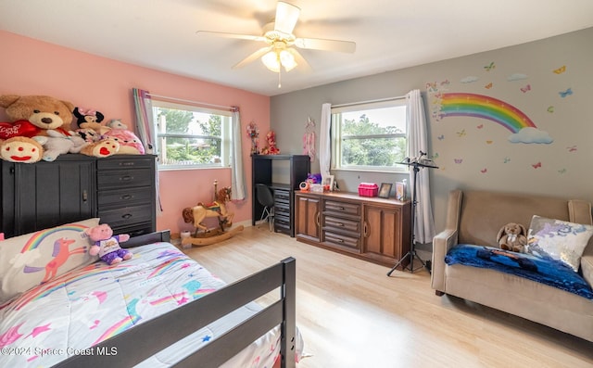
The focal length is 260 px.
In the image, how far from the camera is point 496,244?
8.49 feet

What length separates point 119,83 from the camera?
319 cm

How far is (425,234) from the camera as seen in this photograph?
322 cm

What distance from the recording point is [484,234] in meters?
2.67

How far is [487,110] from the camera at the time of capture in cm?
284

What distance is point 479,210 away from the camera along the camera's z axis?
108 inches

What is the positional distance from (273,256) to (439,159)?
2400mm

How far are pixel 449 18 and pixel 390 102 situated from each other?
4.59 ft

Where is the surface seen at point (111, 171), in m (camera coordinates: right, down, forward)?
(-1.90, -0.12, 2.68)

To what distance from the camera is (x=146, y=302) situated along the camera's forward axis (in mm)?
1520

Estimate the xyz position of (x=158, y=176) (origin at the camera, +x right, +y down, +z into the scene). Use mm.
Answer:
(-1898, -102, 3604)

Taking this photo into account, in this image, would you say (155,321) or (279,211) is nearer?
(155,321)

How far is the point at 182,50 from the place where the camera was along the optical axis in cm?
283

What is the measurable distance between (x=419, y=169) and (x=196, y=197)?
3182mm

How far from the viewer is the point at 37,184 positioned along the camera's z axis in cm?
226

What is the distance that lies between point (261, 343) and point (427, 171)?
2796 mm

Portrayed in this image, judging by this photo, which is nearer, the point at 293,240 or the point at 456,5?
the point at 456,5

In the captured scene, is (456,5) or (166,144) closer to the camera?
(456,5)

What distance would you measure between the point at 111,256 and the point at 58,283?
1.20ft

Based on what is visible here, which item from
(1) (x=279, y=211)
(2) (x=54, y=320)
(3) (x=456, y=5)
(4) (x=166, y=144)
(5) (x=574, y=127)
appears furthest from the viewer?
(1) (x=279, y=211)

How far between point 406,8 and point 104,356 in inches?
103

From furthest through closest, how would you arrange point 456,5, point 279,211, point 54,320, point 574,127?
1. point 279,211
2. point 574,127
3. point 456,5
4. point 54,320

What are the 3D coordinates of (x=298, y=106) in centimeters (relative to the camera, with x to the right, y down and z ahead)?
(4, -136, 456)
